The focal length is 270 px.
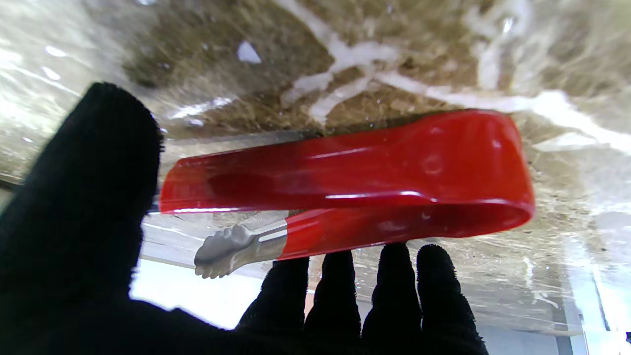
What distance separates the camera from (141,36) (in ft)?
0.220

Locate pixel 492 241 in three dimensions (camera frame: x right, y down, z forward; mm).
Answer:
(94, 33, 146)

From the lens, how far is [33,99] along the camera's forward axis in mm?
100

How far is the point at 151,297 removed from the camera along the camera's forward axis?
21.13 inches

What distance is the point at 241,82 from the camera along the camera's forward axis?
0.248 feet

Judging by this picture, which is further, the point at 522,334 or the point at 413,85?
the point at 522,334

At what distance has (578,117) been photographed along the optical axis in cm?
6.6

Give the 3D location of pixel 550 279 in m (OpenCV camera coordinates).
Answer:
(0.164, 0.069, 0.189)

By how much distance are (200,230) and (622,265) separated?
290 mm

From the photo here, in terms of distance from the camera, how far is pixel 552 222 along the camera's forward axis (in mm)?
115

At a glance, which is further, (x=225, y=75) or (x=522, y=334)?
(x=522, y=334)

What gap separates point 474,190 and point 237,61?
0.066m

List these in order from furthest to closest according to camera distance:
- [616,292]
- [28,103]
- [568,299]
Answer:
1. [568,299]
2. [616,292]
3. [28,103]

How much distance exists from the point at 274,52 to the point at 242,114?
28mm

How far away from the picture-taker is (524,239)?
136mm

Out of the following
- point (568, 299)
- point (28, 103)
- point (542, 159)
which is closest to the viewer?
point (542, 159)

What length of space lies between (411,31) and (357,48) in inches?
0.46

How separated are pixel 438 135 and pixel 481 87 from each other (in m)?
0.014

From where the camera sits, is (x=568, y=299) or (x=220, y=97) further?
(x=568, y=299)

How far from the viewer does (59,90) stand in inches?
3.62

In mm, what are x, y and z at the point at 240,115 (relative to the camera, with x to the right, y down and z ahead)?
(-26, -22, 88)

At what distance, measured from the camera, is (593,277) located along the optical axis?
0.559ft

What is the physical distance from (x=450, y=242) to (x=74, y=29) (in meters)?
0.182
